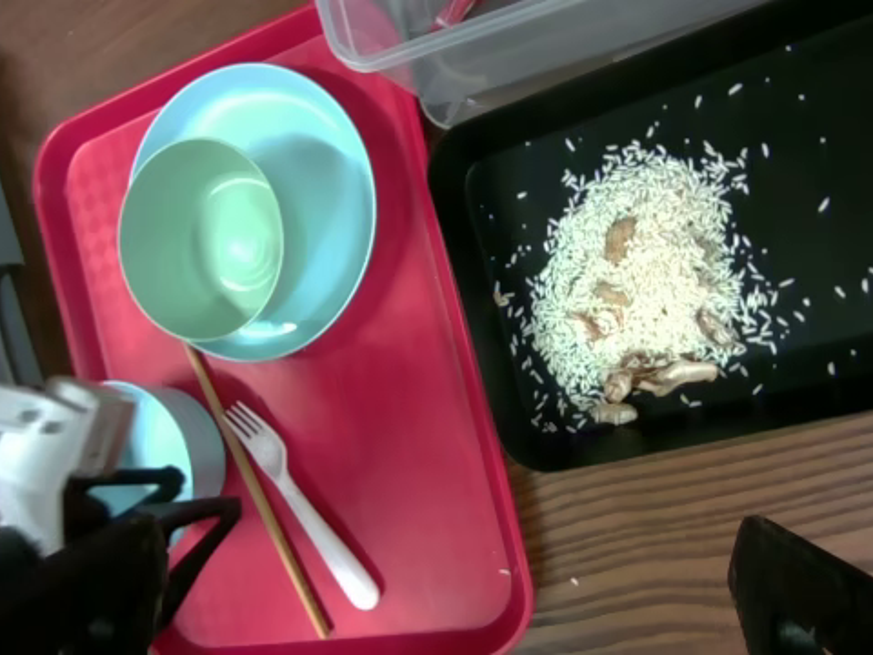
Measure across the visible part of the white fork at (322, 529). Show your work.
True size ≈ 16.0 cm
Endpoints: (237, 405), (374, 606)
Apparent size = √((374 - 237)² + (606 - 405)²) = 243 px
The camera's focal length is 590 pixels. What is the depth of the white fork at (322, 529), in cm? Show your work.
Distance = focal length · true size / apparent size = 590 · 16.0 / 243 = 38.8 cm
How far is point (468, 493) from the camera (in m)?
0.357
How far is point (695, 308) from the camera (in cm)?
30.5
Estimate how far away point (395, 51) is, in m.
0.247
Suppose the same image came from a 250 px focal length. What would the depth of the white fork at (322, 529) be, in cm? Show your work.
Distance = focal length · true size / apparent size = 250 · 16.0 / 243 = 16.5 cm
